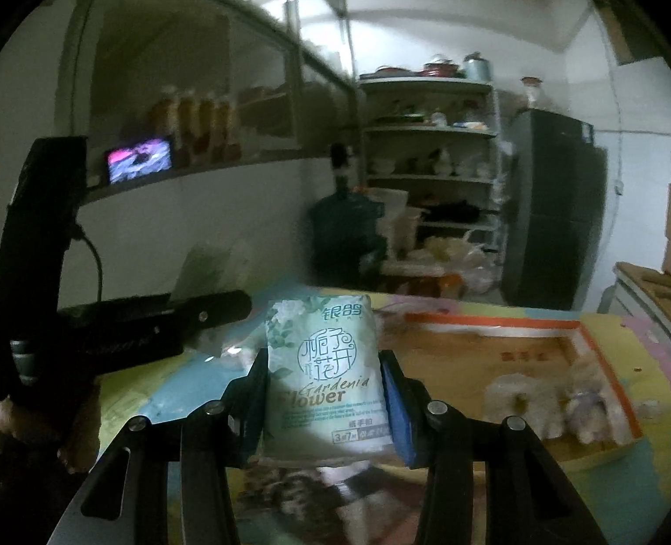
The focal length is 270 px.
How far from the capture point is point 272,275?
0.82m

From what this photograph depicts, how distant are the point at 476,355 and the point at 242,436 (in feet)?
1.06

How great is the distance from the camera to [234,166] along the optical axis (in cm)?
61.6

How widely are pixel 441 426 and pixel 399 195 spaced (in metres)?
1.32

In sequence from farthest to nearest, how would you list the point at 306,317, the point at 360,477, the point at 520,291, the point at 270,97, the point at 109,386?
the point at 520,291 → the point at 270,97 → the point at 109,386 → the point at 360,477 → the point at 306,317

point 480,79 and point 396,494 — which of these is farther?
point 480,79

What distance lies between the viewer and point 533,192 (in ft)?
4.46

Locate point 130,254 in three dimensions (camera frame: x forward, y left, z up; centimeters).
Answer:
(36.2, 34.6, 3.5)

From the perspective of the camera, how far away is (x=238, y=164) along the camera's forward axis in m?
0.62

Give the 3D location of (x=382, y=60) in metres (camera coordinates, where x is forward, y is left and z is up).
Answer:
(1.737, -0.402, 1.789)

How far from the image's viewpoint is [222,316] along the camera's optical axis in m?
0.15

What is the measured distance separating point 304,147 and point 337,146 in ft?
1.08

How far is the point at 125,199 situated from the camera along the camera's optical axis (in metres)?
0.34

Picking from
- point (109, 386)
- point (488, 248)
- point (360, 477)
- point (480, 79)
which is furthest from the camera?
point (488, 248)

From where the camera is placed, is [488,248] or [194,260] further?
[488,248]

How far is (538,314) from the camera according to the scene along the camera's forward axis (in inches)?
14.67

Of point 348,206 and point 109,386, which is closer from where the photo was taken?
point 109,386

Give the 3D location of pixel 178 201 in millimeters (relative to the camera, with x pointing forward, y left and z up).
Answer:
(459, 309, 145)

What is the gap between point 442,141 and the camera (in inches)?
70.97

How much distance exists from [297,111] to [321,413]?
4.278ft

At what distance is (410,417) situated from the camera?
2.77 inches

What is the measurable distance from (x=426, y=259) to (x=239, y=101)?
1.03 meters

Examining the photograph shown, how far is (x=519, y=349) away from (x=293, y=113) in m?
1.22
